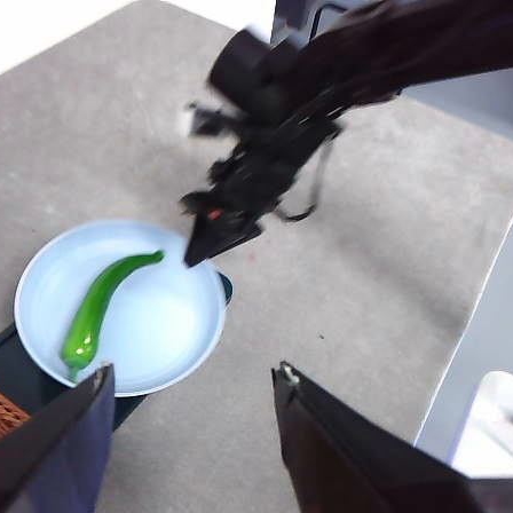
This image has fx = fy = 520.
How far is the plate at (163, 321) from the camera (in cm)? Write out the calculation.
True size ~ 21.1 cm
Edges: (18, 286), (223, 327)
Size in pixels = sqrt((223 - 18)**2 + (327 - 286)**2) = 209 px
Distance = focal length * true size / size in pixels = 520 * 21.1 / 209 = 52.5 cm
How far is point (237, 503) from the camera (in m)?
0.468
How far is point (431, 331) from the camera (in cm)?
60.2
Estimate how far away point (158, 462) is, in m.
0.486
